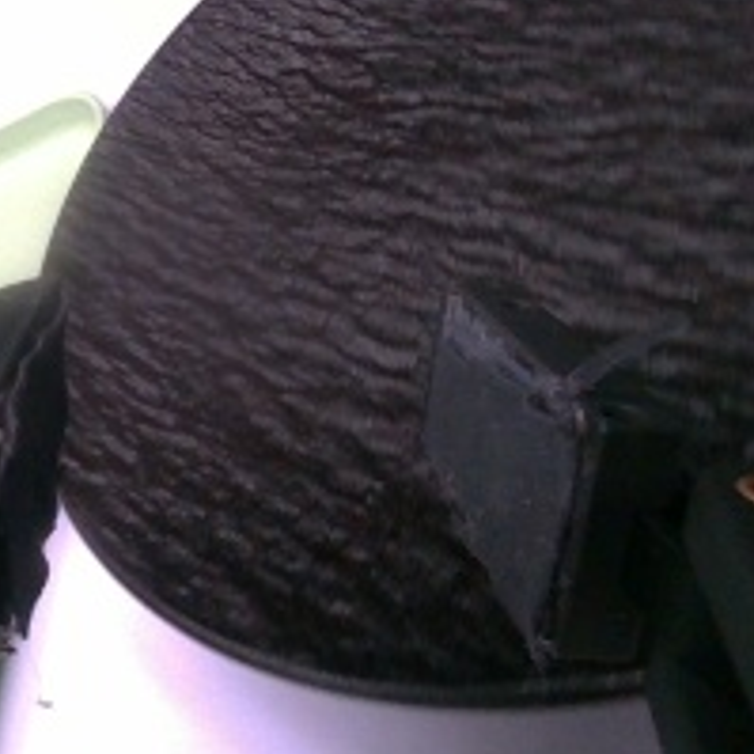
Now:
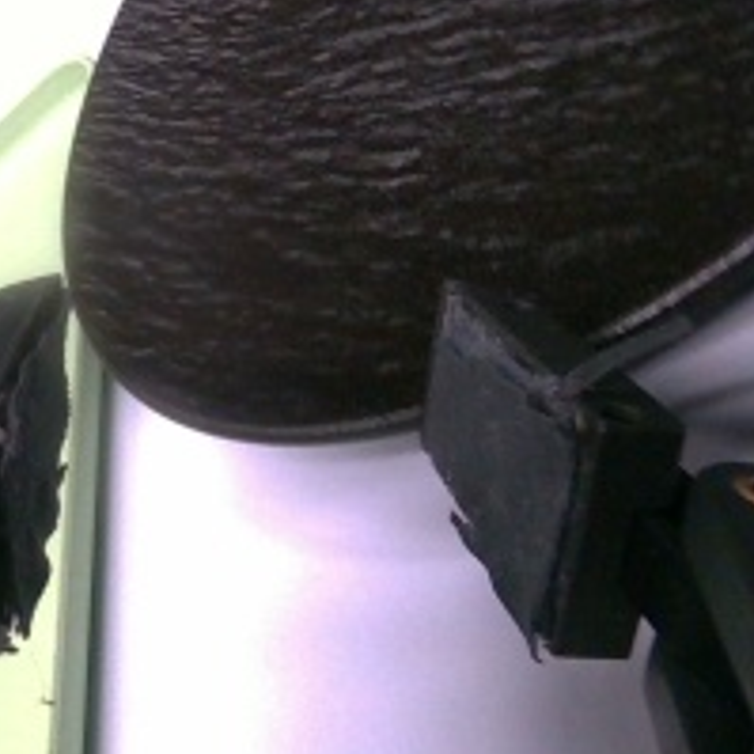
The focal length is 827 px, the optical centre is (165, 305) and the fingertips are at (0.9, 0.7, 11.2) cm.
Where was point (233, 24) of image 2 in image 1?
[254, 128]
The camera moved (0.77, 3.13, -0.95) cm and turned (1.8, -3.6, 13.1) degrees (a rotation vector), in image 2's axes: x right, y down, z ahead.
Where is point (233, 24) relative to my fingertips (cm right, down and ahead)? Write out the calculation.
Match in image 1: (254, 128)
Lens distortion: small
Corrected for the turn = (254, 128) rotated by (-1.8, 3.6, -13.1) degrees = (266, 132)
Parallax in y = 132 - 24 = 108 px
Pixels from centre = 132 - 305 = -173 px
Depth = (focal length × move down - pixels from centre × move ahead) / parallax = (827 × 3.13 - (-173) × (-0.95)) / 108 = (2588.51 - 164.35) / 108 = 2424.16 / 108 = 22.4 cm
Right of the camera = (x - centre x) × depth / focal length = (233 - 165) × 22.4 / 827 = 1.8 cm
Down from the camera = (y - centre y) × depth / focal length = (24 - 305) × 22.4 / 827 = -7.6 cm
Offset = (right, down, depth) - fingertips = (1.8, -7.6, 22.4) - (0.9, 0.7, 11.2) = (0.9, -8.3, 11.2) cm
If I closed now, would that point be between the fingertips? no
